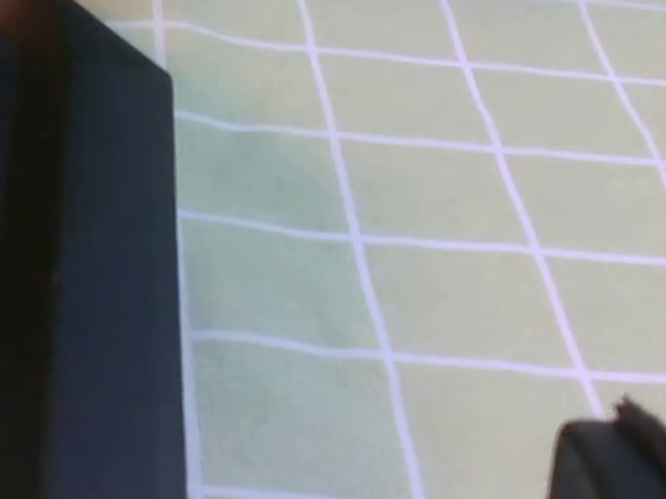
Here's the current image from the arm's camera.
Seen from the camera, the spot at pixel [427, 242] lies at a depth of 31.8 centimeters.
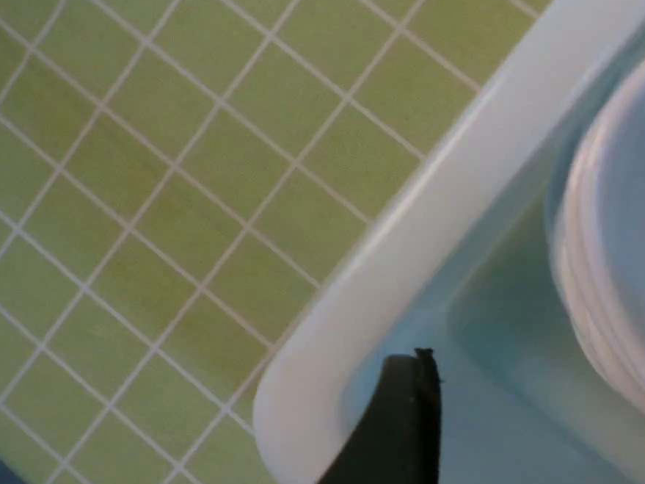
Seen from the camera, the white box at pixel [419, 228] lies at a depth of 15.9 centimeters.
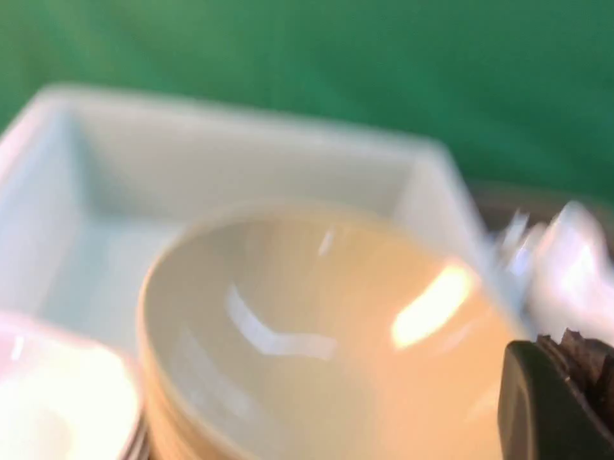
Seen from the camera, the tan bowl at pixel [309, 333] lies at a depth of 38.5 centimeters.
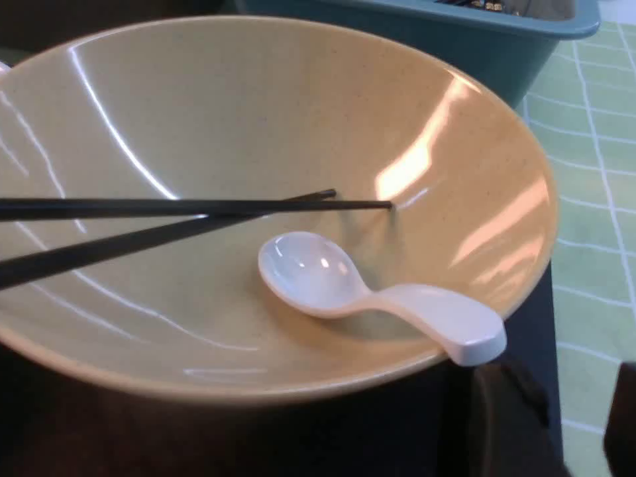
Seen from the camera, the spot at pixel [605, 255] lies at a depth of 31.9 centimeters.
